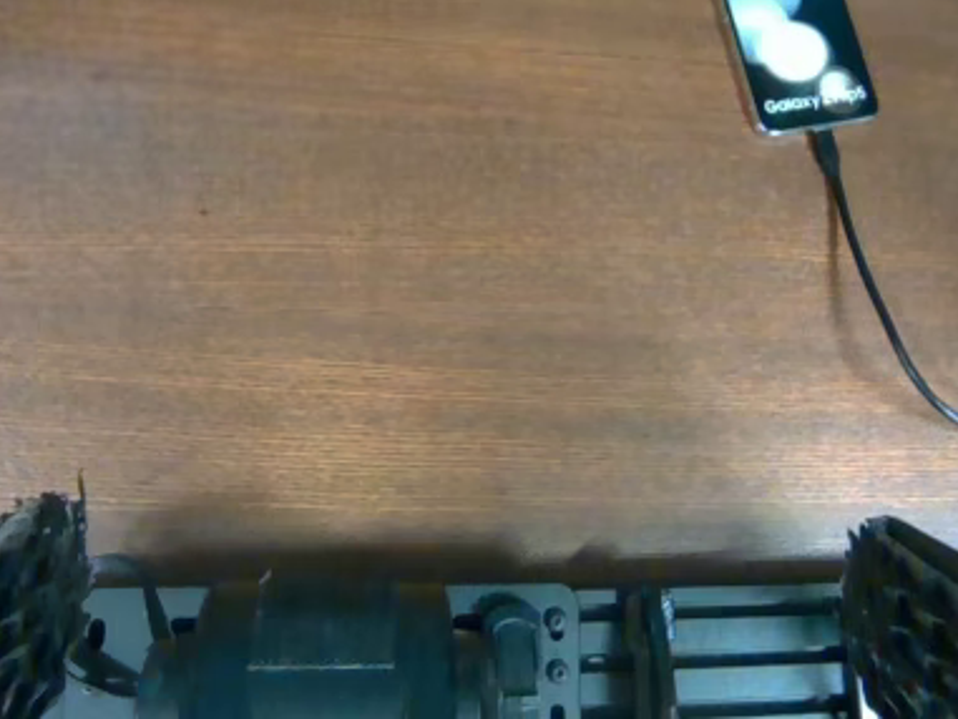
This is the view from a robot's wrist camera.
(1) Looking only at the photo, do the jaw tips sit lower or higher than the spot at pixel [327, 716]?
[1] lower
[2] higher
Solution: 2
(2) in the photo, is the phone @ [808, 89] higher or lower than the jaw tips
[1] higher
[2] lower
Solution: 1
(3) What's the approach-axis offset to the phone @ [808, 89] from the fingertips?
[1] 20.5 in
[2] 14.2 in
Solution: 2
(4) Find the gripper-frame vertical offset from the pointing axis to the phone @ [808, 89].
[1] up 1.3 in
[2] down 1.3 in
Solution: 2
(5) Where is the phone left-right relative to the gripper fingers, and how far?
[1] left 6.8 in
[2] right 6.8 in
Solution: 2
